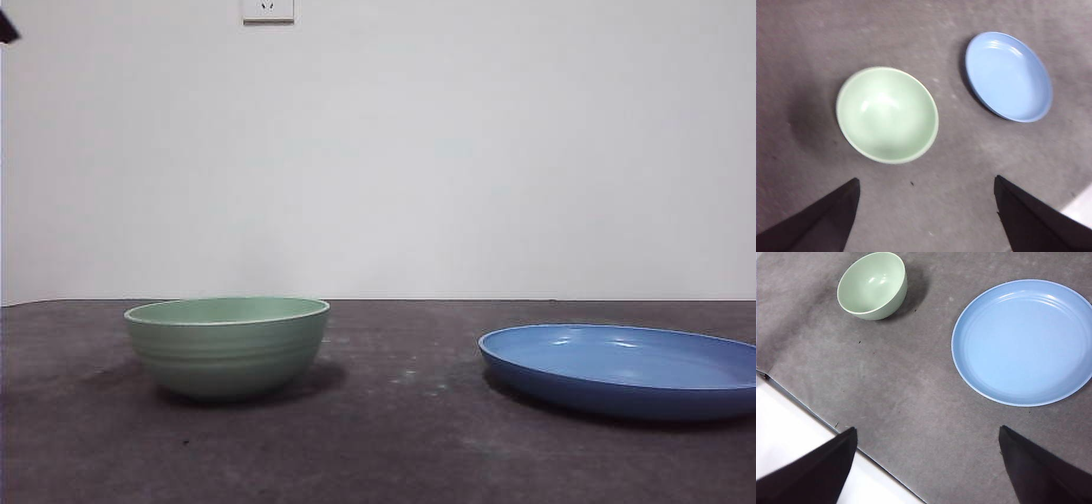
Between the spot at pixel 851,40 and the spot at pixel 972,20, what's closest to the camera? spot at pixel 851,40
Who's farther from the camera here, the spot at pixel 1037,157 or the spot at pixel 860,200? spot at pixel 1037,157
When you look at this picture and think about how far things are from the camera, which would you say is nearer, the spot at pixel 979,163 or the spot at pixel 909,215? spot at pixel 909,215
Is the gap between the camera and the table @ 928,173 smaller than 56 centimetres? yes
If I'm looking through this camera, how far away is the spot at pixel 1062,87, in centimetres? 55.9
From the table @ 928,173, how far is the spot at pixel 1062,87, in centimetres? 40.0
